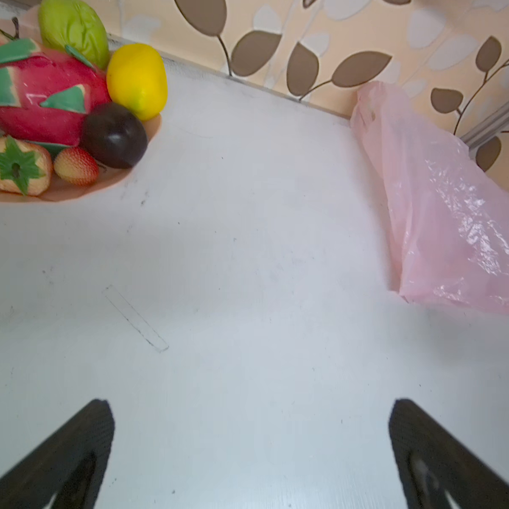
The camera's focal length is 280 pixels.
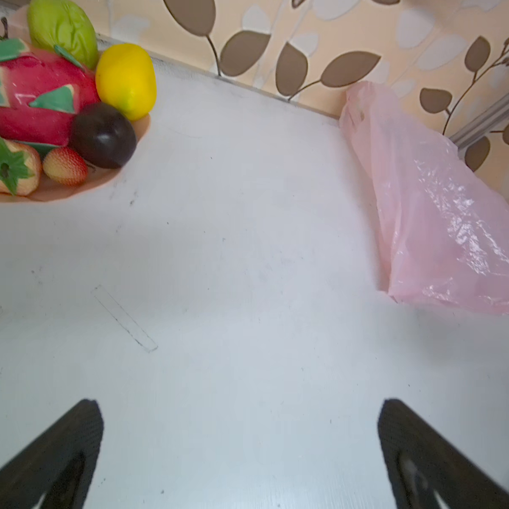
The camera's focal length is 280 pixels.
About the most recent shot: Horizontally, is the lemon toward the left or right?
left
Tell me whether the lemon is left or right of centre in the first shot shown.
left
